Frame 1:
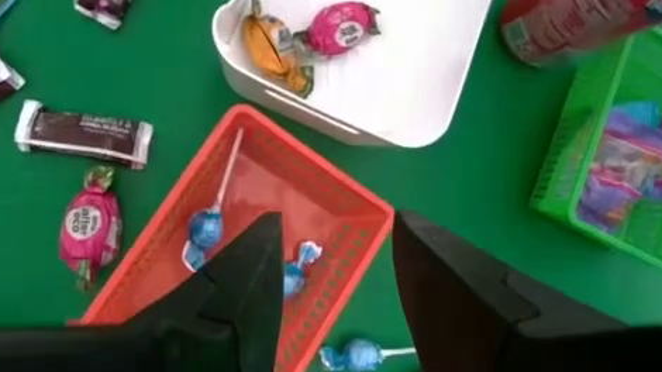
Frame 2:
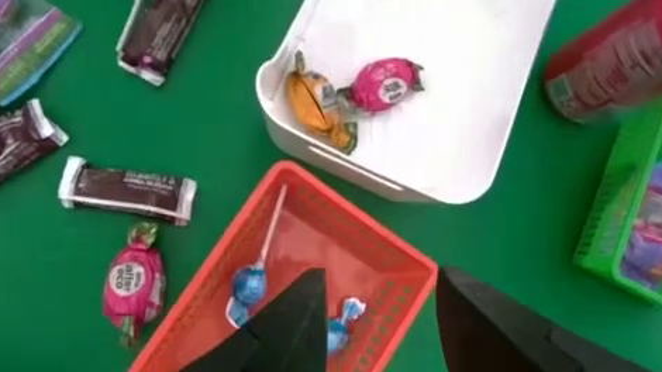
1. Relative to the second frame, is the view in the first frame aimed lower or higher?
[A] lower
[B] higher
A
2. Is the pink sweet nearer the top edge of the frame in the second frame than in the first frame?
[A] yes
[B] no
B
